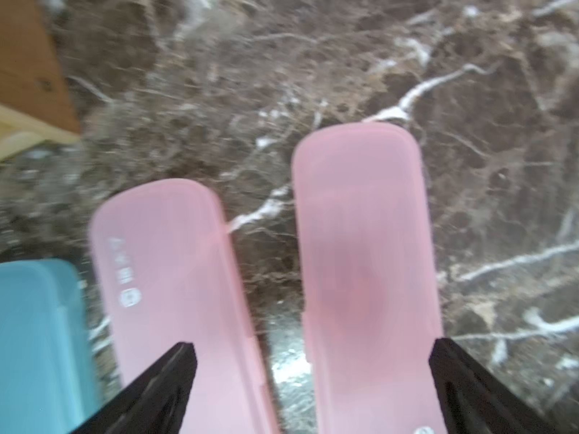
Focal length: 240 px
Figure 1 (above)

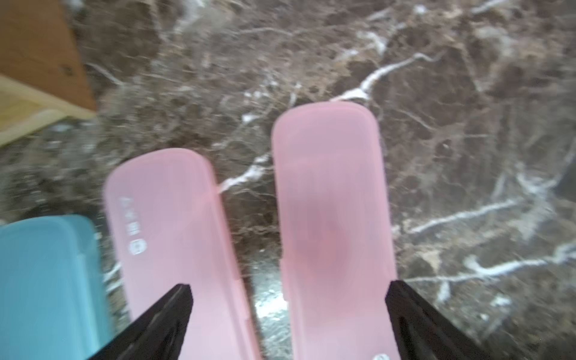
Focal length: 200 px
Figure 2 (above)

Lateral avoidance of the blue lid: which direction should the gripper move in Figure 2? right
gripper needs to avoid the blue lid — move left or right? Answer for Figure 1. right
